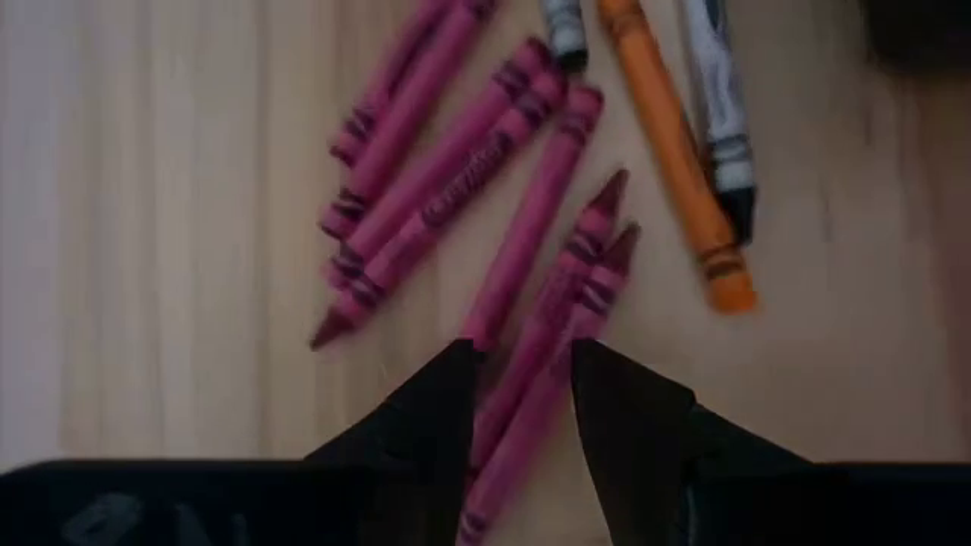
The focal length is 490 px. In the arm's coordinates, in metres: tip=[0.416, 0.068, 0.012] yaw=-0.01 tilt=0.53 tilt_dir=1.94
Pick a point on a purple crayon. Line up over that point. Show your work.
Purple crayon: at (534, 354)
Spot straight below the gripper: (536, 362)
Offset right in the image ≈ 0.000 m
Offset up in the image ≈ 0.002 m
Image right, in the arm's axes = (cos(yaw), sin(yaw)) = (cos(-0.01), sin(-0.01)) = (1.000, -0.010)
Image up, in the arm's axes = (-sin(yaw), cos(yaw)) = (0.010, 1.000)
Move = offset right × image right + offset up × image up = 0.000 × (1.000, -0.010) + 0.002 × (0.010, 1.000) = (0.000, 0.002) m
Target = tip + move = (0.416, 0.068) + (0.000, 0.002) = (0.416, 0.070) m
Length of the move = √(0.000² + 0.002²) = 0.002 m
Already lined up (within 0.02 m)? 0.002 < 0.02, so yes
